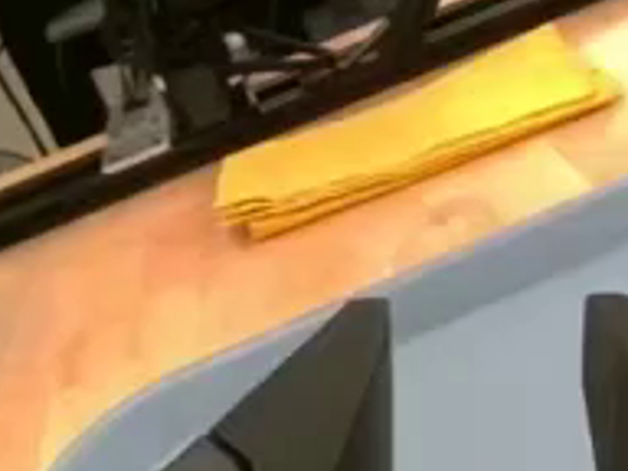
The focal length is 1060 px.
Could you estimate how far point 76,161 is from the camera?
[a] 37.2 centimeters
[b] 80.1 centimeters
[b] 80.1 centimeters
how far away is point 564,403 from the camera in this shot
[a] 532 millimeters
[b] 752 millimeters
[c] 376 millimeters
[c] 376 millimeters
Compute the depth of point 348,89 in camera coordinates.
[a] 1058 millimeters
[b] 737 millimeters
[b] 737 millimeters
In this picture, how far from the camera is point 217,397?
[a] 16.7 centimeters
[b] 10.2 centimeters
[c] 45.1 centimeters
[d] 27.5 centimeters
[c] 45.1 centimeters
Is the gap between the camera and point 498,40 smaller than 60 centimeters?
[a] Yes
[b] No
[b] No
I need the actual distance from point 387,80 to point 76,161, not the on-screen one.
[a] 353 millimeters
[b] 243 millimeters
[b] 243 millimeters
